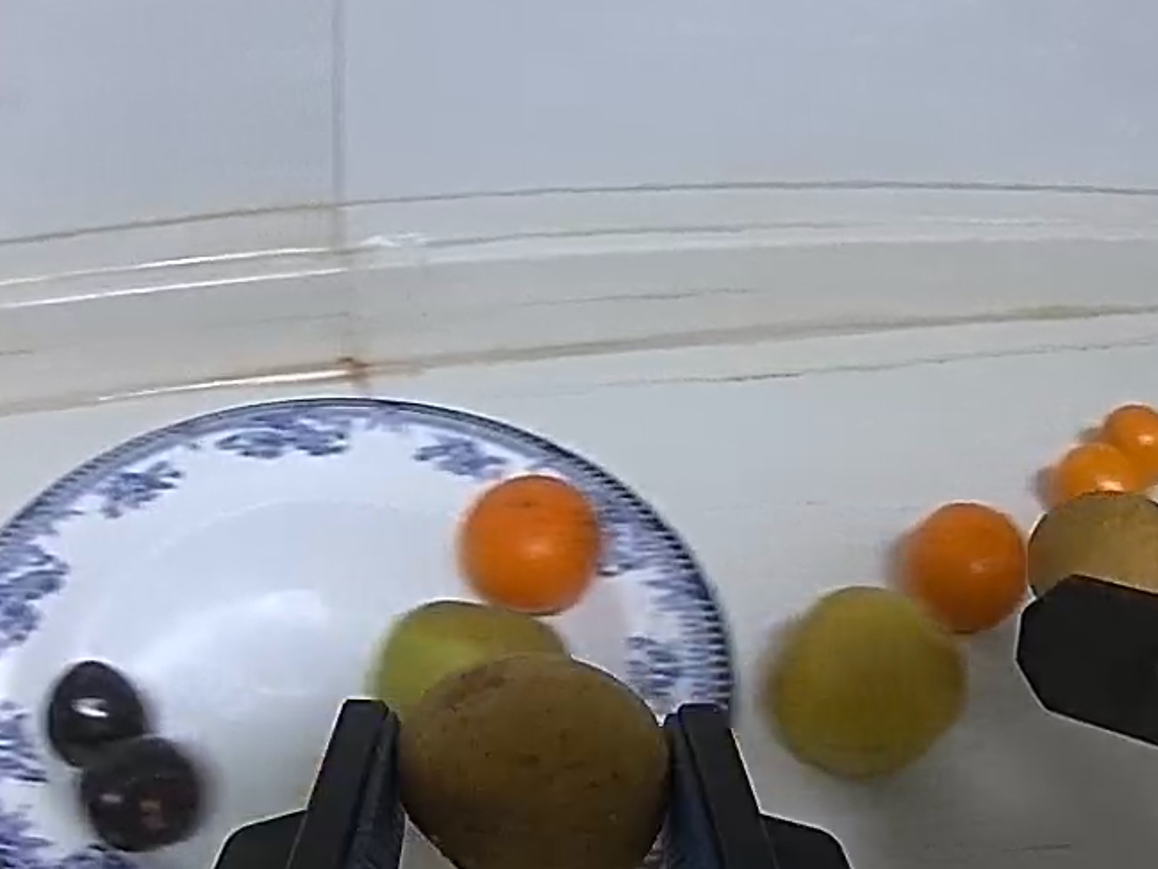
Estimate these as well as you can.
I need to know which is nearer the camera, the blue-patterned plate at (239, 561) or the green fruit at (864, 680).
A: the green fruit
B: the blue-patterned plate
A
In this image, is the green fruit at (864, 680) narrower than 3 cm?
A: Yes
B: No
B
